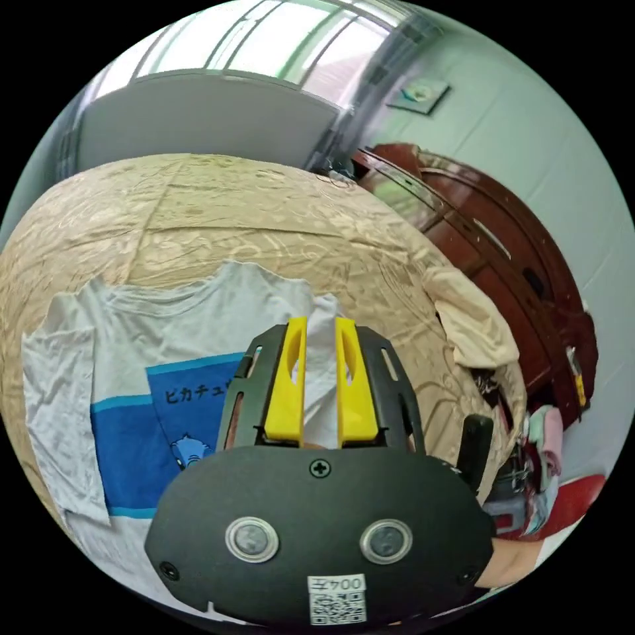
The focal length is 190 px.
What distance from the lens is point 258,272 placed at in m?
0.627

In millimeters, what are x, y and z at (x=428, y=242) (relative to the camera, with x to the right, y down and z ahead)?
(1012, -762, 1472)

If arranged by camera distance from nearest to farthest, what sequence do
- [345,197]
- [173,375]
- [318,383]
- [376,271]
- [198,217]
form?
[173,375] < [318,383] < [198,217] < [376,271] < [345,197]

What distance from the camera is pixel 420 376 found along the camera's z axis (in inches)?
26.67

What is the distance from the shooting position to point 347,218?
4.250ft

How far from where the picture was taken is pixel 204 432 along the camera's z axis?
30.2 centimetres

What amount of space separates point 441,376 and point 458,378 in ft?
0.566

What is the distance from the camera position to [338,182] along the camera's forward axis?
200.9 centimetres

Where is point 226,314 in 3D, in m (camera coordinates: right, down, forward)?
(-0.262, -0.028, 0.490)

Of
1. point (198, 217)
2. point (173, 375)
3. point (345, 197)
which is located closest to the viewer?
point (173, 375)

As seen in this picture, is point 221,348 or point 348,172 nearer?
point 221,348

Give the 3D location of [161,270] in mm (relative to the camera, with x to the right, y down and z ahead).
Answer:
(-530, -182, 476)

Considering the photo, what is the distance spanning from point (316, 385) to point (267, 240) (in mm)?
644

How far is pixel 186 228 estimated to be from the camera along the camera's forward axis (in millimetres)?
616

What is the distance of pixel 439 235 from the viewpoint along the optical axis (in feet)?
5.064

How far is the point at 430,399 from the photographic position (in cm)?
62.7

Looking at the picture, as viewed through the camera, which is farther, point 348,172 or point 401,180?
point 348,172

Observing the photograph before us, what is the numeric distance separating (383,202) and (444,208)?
79.2 centimetres

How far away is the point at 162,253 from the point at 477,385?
5.411ft

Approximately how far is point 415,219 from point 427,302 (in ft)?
4.115

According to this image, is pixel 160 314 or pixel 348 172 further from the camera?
pixel 348 172

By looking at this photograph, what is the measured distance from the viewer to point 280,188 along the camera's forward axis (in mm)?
1193

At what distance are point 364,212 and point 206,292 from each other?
1.630 m
